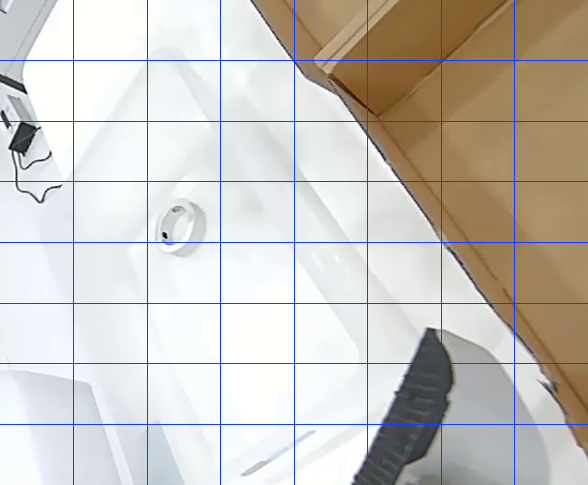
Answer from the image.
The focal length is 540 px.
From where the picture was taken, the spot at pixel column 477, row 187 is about 359 mm away.
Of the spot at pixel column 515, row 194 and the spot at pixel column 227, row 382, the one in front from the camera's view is the spot at pixel column 515, row 194.
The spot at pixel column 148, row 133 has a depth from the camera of 458 mm.
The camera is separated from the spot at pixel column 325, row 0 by 464 mm.
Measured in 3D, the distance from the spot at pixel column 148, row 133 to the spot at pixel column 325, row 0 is 170 mm.
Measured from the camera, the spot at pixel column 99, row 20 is 648 mm away.
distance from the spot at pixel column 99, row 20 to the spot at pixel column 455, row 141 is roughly 471 mm
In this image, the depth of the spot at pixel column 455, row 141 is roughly 374 mm.
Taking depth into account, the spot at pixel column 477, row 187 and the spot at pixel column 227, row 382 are 225 mm apart.
